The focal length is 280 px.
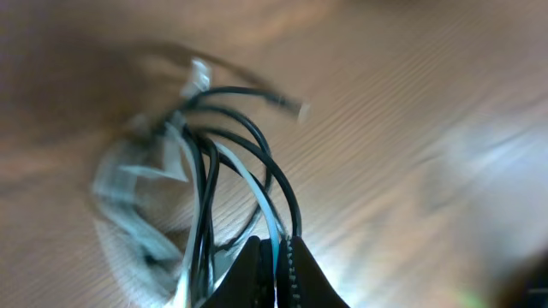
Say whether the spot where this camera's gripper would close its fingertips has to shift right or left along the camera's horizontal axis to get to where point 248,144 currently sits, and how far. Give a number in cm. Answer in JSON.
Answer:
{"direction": "left", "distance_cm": 2.1}

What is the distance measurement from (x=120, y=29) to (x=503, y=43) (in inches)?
16.66

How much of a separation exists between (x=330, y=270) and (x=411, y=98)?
190 millimetres

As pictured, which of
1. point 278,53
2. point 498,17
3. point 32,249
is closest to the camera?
point 32,249

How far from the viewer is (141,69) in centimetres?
20.1

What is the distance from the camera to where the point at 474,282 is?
0.310 meters

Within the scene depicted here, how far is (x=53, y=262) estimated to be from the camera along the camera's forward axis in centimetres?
17.9

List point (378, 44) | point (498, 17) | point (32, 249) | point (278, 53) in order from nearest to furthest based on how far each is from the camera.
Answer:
point (32, 249) < point (278, 53) < point (378, 44) < point (498, 17)

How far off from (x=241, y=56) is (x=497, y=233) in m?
0.353

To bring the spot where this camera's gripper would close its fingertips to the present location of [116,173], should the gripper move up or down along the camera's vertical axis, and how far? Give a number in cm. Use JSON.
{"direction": "up", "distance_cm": 2.0}

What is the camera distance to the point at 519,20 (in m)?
0.355

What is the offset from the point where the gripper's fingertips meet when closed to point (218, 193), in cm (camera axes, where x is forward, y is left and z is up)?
(12.1, 4.3, 0.3)

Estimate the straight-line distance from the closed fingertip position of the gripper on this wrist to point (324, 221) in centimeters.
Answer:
16.1

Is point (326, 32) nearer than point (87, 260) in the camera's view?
No

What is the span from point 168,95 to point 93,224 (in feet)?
0.339

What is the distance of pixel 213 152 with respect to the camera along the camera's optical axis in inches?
8.21

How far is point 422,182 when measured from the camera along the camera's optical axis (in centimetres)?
28.9

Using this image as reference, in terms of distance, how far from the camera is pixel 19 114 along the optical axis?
0.175m

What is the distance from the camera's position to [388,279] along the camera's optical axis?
0.881ft

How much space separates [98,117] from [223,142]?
0.088 metres

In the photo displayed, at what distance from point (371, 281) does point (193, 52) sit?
10.10 inches

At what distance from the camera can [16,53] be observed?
176 mm

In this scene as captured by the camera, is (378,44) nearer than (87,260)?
No

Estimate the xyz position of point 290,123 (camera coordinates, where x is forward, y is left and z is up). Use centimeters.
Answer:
(24.0, -1.2, 2.6)

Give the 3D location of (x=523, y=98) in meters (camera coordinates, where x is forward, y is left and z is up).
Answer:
(0.352, -0.316, 0.071)

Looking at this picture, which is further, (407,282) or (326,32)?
(407,282)

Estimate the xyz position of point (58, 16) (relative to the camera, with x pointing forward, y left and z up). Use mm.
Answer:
(184, 146, 92)
